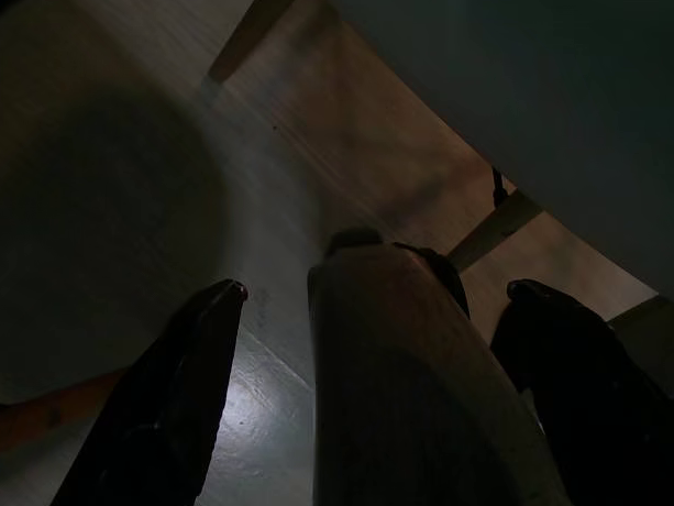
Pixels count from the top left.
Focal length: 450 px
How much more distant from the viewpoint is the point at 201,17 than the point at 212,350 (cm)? 43.2
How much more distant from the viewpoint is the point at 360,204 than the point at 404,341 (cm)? 39.3
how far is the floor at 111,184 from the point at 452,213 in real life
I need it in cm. 39.4
